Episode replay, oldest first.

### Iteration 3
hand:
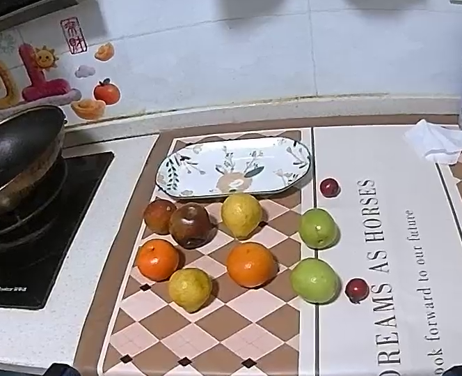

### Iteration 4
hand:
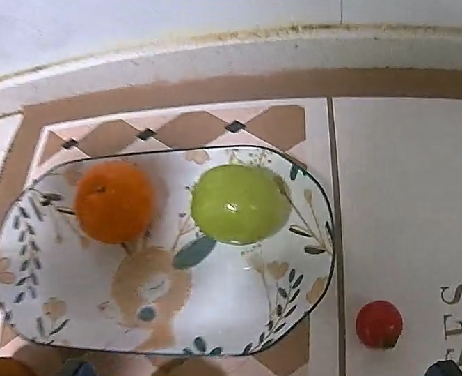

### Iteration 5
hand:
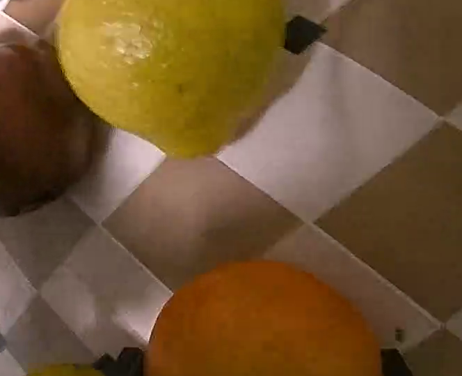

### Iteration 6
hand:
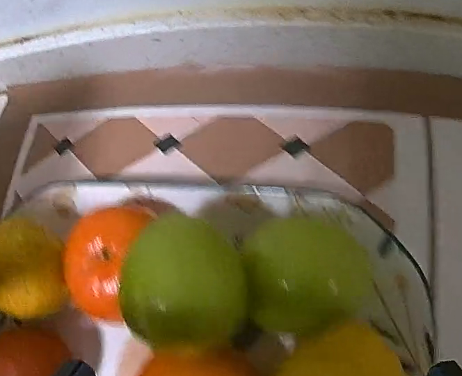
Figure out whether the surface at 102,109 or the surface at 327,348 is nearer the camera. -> The surface at 327,348
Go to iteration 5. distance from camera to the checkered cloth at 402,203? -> 116 millimeters
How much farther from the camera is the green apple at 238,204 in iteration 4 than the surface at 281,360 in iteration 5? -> 188 millimeters
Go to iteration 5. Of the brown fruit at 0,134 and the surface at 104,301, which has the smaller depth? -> The brown fruit at 0,134
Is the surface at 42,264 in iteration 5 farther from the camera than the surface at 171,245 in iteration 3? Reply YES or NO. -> NO
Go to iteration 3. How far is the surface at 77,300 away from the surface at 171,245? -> 171 millimeters
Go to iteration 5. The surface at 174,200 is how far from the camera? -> 148 millimeters
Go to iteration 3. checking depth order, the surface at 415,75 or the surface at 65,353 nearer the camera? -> The surface at 65,353
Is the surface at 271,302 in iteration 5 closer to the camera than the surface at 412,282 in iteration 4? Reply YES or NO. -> YES
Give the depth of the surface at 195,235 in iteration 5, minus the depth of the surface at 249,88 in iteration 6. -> -139 millimeters
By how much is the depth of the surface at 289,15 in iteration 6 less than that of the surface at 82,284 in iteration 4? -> 69 millimeters
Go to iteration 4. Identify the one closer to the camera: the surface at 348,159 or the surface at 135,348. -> The surface at 135,348
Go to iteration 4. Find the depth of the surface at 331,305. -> 283 millimeters
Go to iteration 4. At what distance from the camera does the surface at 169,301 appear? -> 298 millimeters
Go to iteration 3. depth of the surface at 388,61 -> 781 millimeters
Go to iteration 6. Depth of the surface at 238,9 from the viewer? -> 257 millimeters
